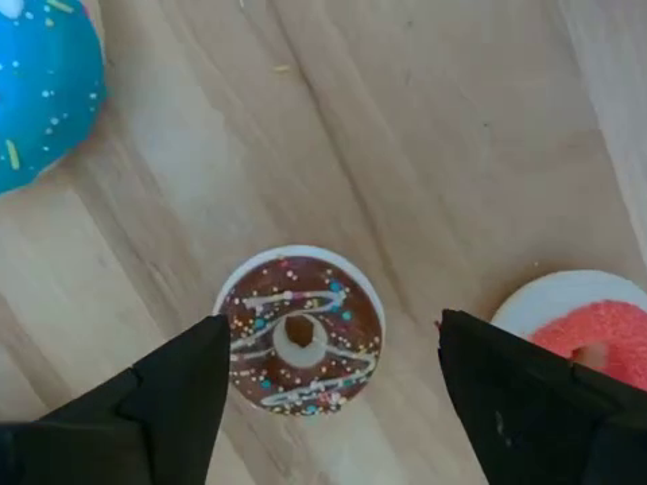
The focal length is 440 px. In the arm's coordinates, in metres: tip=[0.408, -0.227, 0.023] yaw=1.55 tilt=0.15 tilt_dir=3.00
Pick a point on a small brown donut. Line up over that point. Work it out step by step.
Small brown donut: at (301, 330)
Where the gripper would land: (328, 316)
Gap right in the picture ~ -0.007 m
Gap up in the picture ~ -0.006 m
Picture right, in the arm's axes = (cos(yaw), sin(yaw)) = (cos(1.55), sin(1.55)) = (0.021, 1.000)
Picture up, in the arm's axes = (-sin(yaw), cos(yaw)) = (-1.000, 0.021)
Move = gap right * picture right + gap up * picture up = -0.007 * (0.021, 1.000) + (-0.006) * (-1.000, 0.021) = (0.006, -0.007) m
Target = tip + move = (0.408, -0.227) + (0.006, -0.007) = (0.414, -0.234) m
Distance to move = sqrt(0.006**2 + (-0.007)**2) = 0.009 m
Lined up before the move (within 0.02 m)? 0.009 < 0.02, so yes
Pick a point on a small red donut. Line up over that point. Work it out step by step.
Small red donut: at (604, 338)
Where the gripper would land: (328, 316)
Gap right in the picture ~ 0.072 m
Gap up in the picture ~ -0.006 m
Picture right, in the arm's axes = (cos(yaw), sin(yaw)) = (cos(1.55), sin(1.55)) = (0.021, 1.000)
Picture up, in the arm's axes = (-sin(yaw), cos(yaw)) = (-1.000, 0.021)
Move = gap right * picture right + gap up * picture up = 0.072 * (0.021, 1.000) + (-0.006) * (-1.000, 0.021) = (0.008, 0.072) m
Target = tip + move = (0.408, -0.227) + (0.008, 0.072) = (0.416, -0.155) m
Distance to move = sqrt(0.008**2 + 0.072**2) = 0.072 m
Lined up before the move (within 0.02 m)? 0.072 >= 0.02, so no
